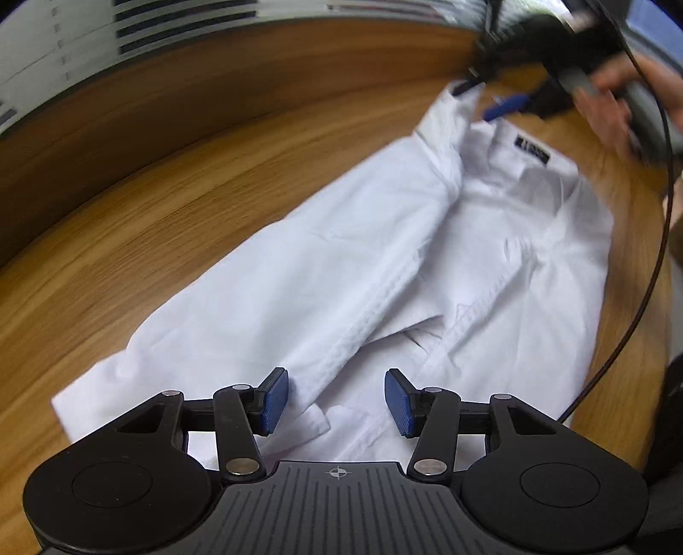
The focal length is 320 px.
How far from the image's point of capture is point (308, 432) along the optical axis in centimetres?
13.2

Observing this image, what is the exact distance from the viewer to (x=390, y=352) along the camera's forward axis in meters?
0.16

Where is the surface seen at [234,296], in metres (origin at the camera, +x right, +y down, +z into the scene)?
(-0.060, 0.005, 0.167)

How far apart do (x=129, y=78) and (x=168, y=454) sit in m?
0.32

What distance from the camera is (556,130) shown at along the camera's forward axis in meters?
0.47

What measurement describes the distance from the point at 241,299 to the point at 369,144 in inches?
10.13

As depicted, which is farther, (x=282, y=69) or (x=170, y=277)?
(x=282, y=69)

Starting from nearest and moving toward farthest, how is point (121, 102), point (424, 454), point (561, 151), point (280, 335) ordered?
point (424, 454) < point (280, 335) < point (121, 102) < point (561, 151)

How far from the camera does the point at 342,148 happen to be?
0.33 meters

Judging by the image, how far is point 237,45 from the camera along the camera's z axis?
25.3 cm

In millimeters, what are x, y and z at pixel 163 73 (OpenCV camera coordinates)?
(-178, -212, 220)

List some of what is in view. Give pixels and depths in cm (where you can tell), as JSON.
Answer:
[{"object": "wooden table", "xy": [127, 213], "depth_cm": 25.3}, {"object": "white shirt", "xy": [363, 273]}]

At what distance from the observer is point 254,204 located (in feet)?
0.87

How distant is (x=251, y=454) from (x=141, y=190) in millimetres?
316

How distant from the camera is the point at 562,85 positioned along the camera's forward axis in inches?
7.12

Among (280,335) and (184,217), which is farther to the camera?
(184,217)

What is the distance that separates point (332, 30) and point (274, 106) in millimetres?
133

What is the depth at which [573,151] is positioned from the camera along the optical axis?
1.420 ft
